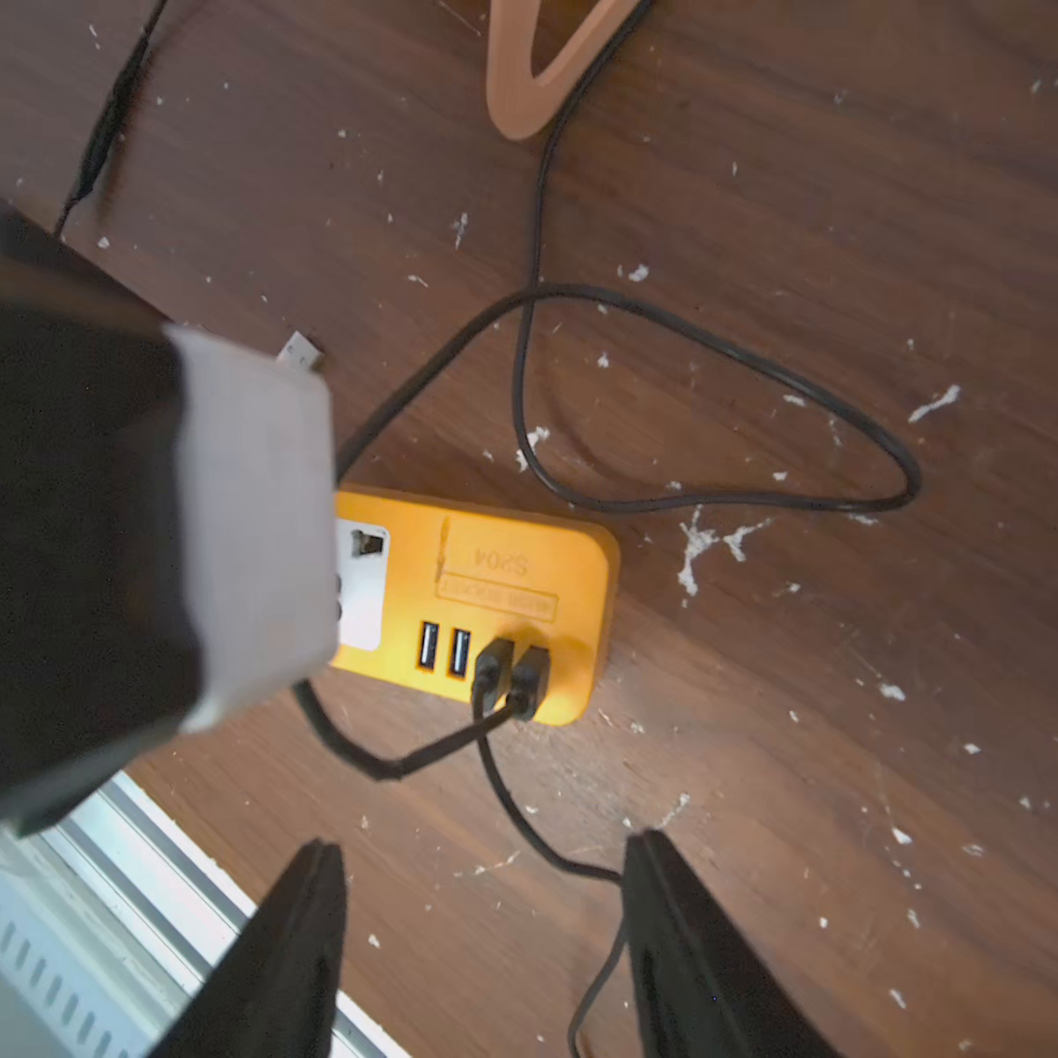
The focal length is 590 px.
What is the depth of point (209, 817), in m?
0.236
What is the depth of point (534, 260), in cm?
17.8
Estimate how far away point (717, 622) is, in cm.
16.8
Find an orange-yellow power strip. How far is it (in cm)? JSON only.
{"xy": [451, 575], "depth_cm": 16.3}
